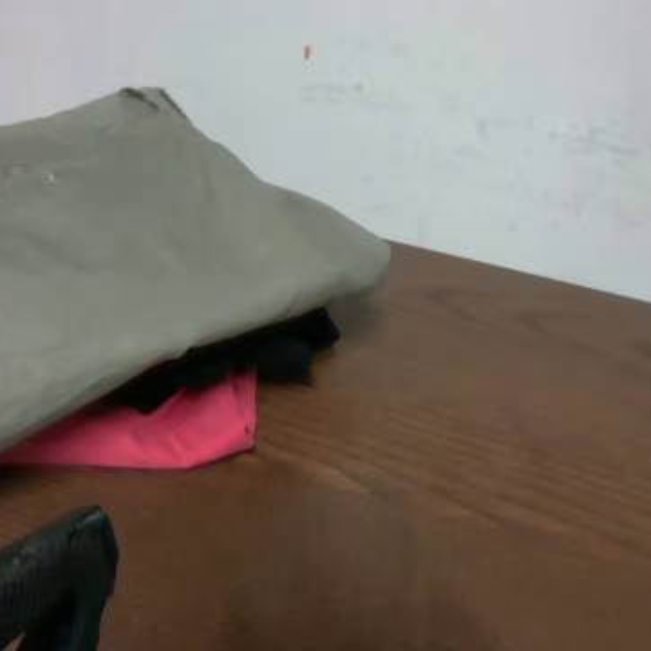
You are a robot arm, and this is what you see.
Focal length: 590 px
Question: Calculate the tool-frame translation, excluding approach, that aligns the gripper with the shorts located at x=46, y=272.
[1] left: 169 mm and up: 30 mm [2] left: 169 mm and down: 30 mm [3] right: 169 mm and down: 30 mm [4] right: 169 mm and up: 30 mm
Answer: 2

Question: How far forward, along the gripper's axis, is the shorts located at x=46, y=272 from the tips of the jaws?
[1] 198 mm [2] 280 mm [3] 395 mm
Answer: 1

